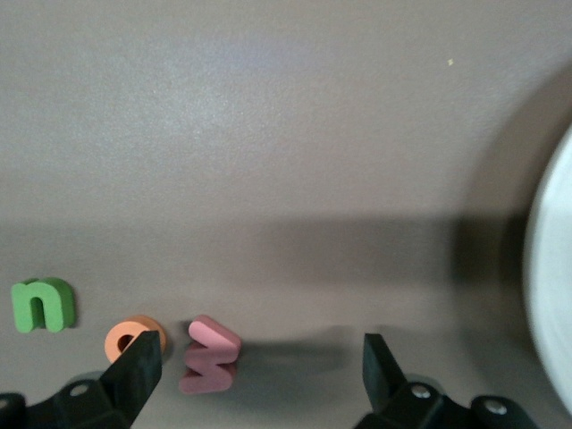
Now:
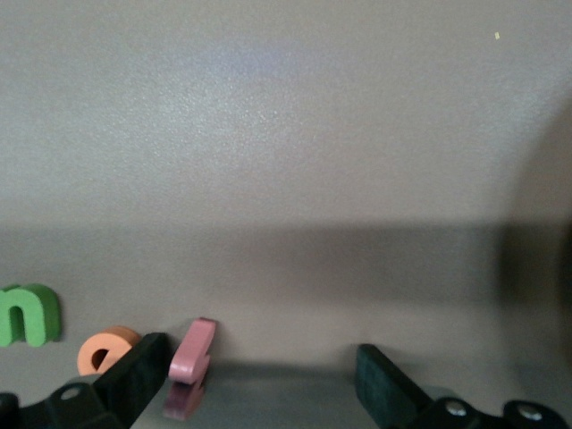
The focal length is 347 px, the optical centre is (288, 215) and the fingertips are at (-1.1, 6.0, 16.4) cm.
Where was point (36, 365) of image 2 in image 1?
[55, 349]
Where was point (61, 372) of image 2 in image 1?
[77, 354]
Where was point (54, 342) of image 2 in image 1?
[71, 328]
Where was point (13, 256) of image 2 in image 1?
[31, 253]
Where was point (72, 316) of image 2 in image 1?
[86, 305]
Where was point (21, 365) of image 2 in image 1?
[43, 349]
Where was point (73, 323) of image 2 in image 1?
[87, 312]
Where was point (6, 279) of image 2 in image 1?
[25, 273]
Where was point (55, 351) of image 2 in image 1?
[72, 336]
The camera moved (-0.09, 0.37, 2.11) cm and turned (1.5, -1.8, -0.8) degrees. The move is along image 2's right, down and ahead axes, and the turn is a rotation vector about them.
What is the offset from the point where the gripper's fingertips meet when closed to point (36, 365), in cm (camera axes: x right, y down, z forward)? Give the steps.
In image 1: (55, 349)
Lens distortion: small
With the camera's turn undone = (55, 349) rotated by (-1.5, 1.8, 0.8) degrees = (66, 354)
Disparity in x = 66 - 36 = 30 px
Pixels from centre = 66 - 288 = -222 px
Depth = (focal length · move right - pixels from centre · move ahead) / disparity = (347 · (-0.09) - (-222) · 2.11) / 30 = (-31.23 - (-468.42)) / 30 = 437.19 / 30 = 14.6 cm
Right of the camera = (x - centre x) · depth / focal length = (36 - 288) · 14.6 / 347 = -10.6 cm
Down from the camera = (y - centre y) · depth / focal length = (365 - 215) · 14.6 / 347 = 6.3 cm
Offset = (right, down, depth) - fingertips = (-10.6, 6.3, 14.6) - (-1.1, 6.0, 16.4) = (-9.5, 0.3, -1.8) cm
Is that point where the fingertips would close? no
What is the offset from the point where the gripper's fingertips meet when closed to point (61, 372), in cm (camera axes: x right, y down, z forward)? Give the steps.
In image 1: (77, 354)
Lens distortion: small
With the camera's turn undone = (77, 354) rotated by (-1.5, 1.8, 0.8) degrees = (88, 359)
Disparity in x = 88 - 61 = 27 px
Pixels from centre = 88 - 288 = -200 px
Depth = (focal length · move right - pixels from centre · move ahead) / disparity = (347 · (-0.09) - (-200) · 2.11) / 27 = (-31.23 - (-422)) / 27 = 390.77 / 27 = 14.5 cm
Right of the camera = (x - centre x) · depth / focal length = (61 - 288) · 14.5 / 347 = -9.5 cm
Down from the camera = (y - centre y) · depth / focal length = (372 - 215) · 14.5 / 347 = 6.6 cm
Offset = (right, down, depth) - fingertips = (-9.5, 6.6, 14.5) - (-1.1, 6.0, 16.4) = (-8.4, 0.6, -1.9) cm
Is that point where the fingertips would close? no
